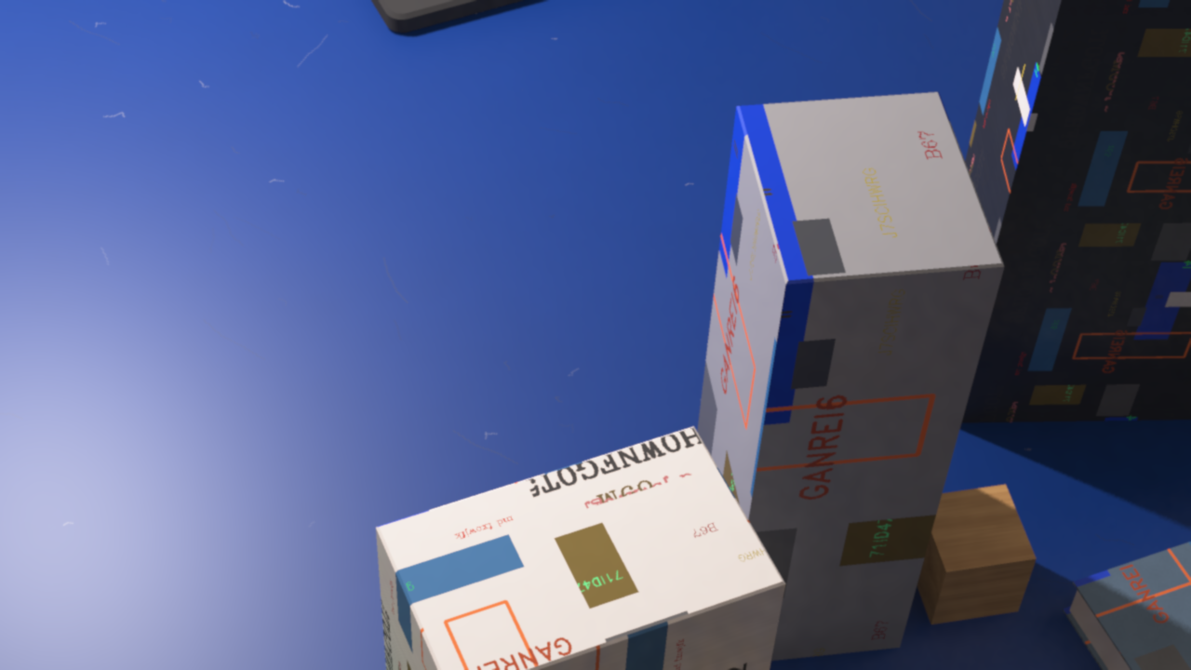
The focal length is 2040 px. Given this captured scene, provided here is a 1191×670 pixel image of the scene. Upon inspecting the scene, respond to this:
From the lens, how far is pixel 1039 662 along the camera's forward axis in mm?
768

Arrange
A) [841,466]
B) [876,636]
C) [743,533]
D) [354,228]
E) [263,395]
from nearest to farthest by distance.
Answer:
1. [743,533]
2. [841,466]
3. [876,636]
4. [263,395]
5. [354,228]

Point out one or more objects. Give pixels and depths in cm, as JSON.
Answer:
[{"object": "block", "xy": [975, 556], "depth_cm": 75.6}]

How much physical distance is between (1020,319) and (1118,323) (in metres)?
0.040

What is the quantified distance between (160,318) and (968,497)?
1.133 ft

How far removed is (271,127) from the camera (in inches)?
37.20

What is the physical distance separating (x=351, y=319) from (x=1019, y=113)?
301 millimetres

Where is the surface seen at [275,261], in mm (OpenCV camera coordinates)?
(-139, -32, 890)

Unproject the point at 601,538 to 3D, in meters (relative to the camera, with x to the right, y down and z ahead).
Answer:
(0.002, 0.060, 0.600)

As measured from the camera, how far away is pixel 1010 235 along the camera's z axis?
0.759m

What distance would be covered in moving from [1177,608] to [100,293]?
0.460m

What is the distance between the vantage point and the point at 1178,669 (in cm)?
74.5

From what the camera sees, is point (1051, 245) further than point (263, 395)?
No

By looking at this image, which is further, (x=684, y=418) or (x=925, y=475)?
(x=684, y=418)

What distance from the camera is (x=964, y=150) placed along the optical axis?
95.3 cm

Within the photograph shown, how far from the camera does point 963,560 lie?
755 mm

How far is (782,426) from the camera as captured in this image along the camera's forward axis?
0.656m

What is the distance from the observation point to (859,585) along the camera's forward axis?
0.733 m
